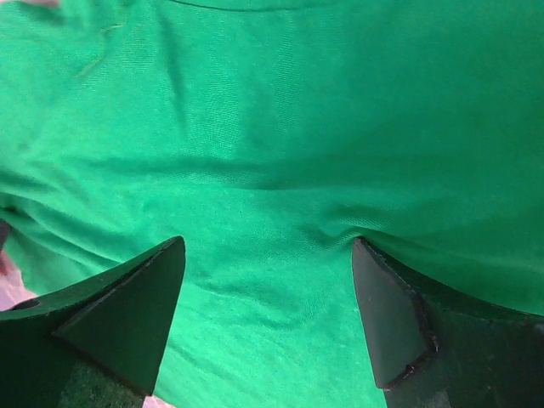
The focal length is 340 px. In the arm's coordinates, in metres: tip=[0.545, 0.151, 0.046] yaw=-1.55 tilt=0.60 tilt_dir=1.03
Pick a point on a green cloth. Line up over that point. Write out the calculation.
Green cloth: at (267, 131)
Going straight down, the gripper lands at: (291, 218)
Offset right in the image ≈ -0.012 m
Offset up in the image ≈ 0.043 m
Image right, in the arm's axes = (cos(yaw), sin(yaw)) = (cos(-1.55), sin(-1.55)) = (0.021, -1.000)
Image up, in the arm's axes = (-sin(yaw), cos(yaw)) = (1.000, 0.021)
Move = offset right * image right + offset up * image up = -0.012 * (0.021, -1.000) + 0.043 * (1.000, 0.021) = (0.043, 0.013) m
Target = tip + move = (0.545, 0.151) + (0.043, 0.013) = (0.588, 0.164) m
Length of the move = sqrt(0.043^2 + 0.013^2) = 0.045 m
Lined up to begin with (within 0.02 m)? 0.045 >= 0.02, so no
